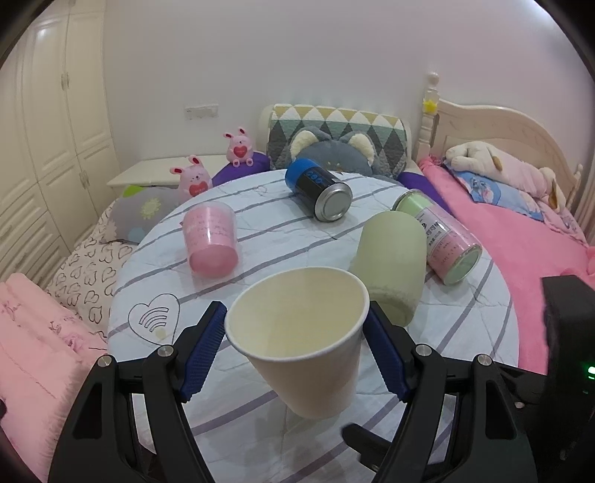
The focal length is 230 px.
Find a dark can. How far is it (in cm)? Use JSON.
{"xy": [323, 193], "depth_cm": 29.9}
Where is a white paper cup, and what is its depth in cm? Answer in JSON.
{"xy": [296, 324], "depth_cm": 13.4}
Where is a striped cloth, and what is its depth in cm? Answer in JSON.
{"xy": [248, 436], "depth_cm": 11.9}
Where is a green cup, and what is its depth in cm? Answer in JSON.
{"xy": [389, 262], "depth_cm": 17.9}
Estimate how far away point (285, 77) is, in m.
0.955
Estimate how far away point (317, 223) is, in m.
0.327
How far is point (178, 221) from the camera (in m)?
0.323
